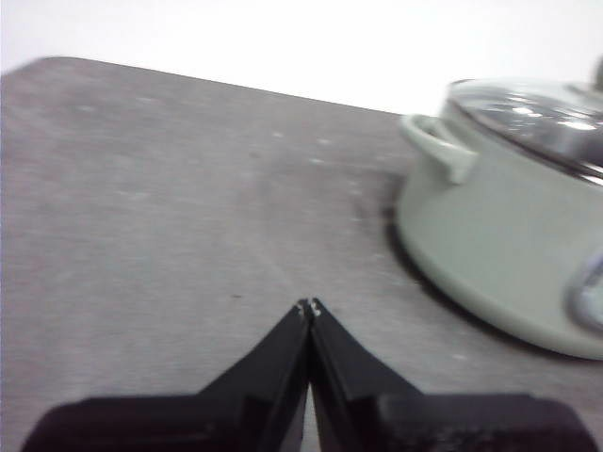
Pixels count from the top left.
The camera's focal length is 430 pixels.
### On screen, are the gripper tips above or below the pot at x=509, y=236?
below

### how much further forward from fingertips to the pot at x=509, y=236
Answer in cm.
14.7

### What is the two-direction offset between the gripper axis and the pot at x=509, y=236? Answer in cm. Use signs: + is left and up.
-13.2, -3.3

